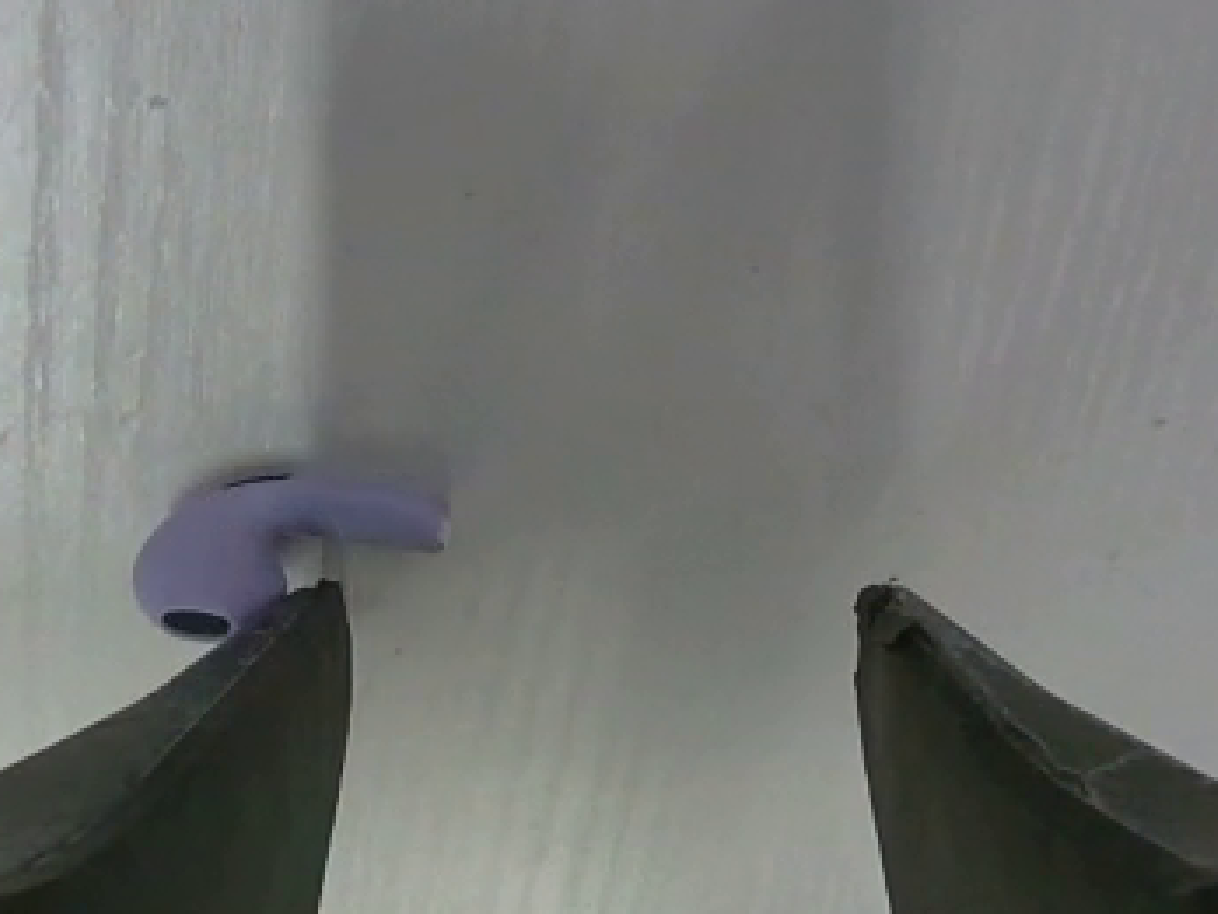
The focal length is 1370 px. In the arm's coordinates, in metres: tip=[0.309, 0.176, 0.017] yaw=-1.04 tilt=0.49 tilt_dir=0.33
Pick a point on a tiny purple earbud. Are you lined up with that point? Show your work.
Tiny purple earbud: pixel (211, 569)
Where the gripper would land: (595, 580)
Gap right in the image ≈ -0.042 m
Gap up in the image ≈ 0.006 m
Image right, in the arm's axes = (cos(yaw), sin(yaw)) = (cos(-1.04), sin(-1.04)) = (0.506, -0.862)
Image up, in the arm's axes = (-sin(yaw), cos(yaw)) = (0.862, 0.506)
Move = gap right × image right + gap up × image up = -0.042 × (0.506, -0.862) + 0.006 × (0.862, 0.506) = (-0.016, 0.039) m
Goal = tip + move = (0.309, 0.176) + (-0.016, 0.039) = (0.293, 0.215) m
Distance to move = √((-0.016)² + 0.039²) = 0.042 m
Lined up (within 0.02 m)? 0.042 ≥ 0.02, so no
